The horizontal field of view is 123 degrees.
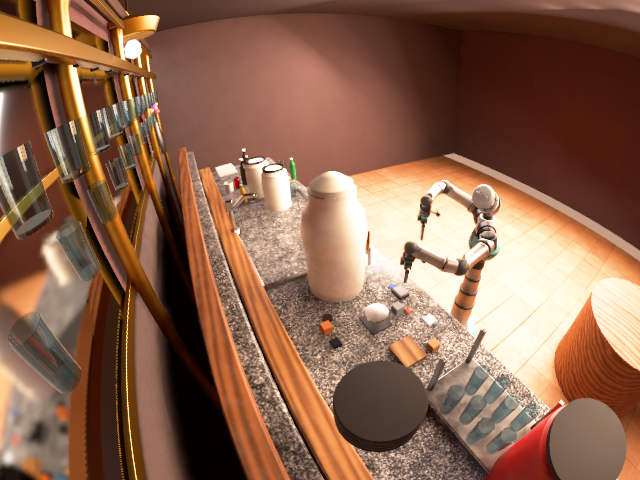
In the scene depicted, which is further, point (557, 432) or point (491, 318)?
point (491, 318)

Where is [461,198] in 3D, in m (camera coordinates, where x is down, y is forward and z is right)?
(-0.263, 1.727, 0.896)

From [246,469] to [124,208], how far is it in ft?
4.05

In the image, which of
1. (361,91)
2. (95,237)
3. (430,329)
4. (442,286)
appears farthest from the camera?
(361,91)

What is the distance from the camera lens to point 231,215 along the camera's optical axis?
2129mm

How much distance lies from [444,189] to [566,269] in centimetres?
280.2

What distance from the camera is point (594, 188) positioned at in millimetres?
3621

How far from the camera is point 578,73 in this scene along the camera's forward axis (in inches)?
122.86

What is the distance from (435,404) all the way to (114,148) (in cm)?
192.3

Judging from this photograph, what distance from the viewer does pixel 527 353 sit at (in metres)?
2.13

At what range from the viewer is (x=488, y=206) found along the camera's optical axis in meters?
1.38

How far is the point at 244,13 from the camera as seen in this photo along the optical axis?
10.409ft

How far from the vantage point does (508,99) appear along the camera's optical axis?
4713 mm

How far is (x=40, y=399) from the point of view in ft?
0.93

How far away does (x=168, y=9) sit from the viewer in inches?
83.22

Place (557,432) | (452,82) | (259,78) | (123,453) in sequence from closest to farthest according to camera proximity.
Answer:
1. (123,453)
2. (557,432)
3. (259,78)
4. (452,82)

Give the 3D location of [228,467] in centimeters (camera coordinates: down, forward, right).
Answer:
(111.9, 111.6, -45.0)

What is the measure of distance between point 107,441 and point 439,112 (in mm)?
7059

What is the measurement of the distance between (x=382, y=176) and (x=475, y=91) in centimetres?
303.3

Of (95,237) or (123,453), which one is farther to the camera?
(95,237)

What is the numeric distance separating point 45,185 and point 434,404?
1.50m

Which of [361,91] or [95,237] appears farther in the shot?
[361,91]

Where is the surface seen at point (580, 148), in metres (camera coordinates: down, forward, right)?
(-1.620, 3.659, 4.612)
